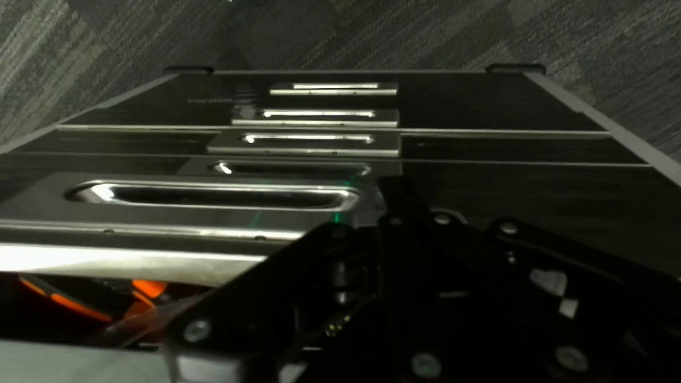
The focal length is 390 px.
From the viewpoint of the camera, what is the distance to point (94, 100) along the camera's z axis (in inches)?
41.45

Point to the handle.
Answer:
(213,197)

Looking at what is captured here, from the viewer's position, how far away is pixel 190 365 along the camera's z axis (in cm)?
7.7

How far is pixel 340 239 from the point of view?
11.6 cm

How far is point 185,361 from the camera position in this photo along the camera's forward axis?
0.252ft
